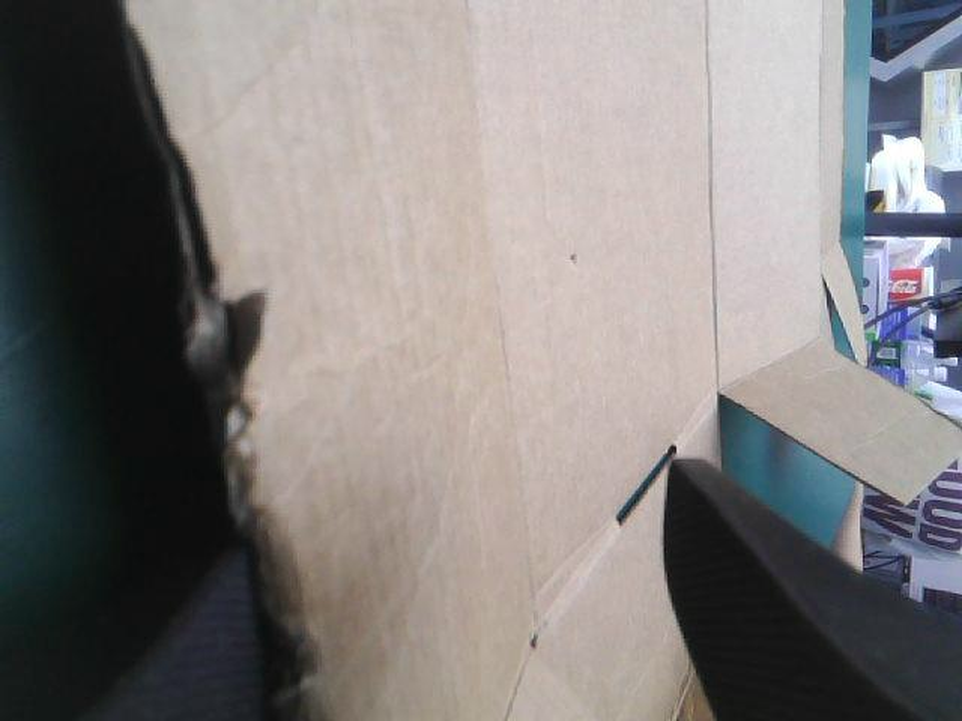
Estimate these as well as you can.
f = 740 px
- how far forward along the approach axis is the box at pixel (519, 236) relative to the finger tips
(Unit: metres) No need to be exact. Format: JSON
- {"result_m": 0.07}
